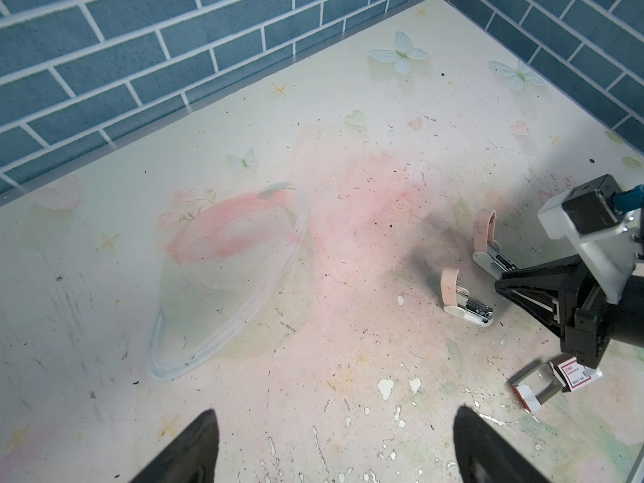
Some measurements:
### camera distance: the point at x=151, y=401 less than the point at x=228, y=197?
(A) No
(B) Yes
(B)

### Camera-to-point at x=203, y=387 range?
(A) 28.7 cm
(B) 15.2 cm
(A)

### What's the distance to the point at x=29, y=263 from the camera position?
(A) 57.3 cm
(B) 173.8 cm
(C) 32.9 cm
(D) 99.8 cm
(C)

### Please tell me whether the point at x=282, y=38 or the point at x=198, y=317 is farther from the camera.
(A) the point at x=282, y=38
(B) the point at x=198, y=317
(A)

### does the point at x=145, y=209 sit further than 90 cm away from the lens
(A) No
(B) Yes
(A)

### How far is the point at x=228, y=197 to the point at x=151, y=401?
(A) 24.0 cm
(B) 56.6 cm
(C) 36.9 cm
(A)

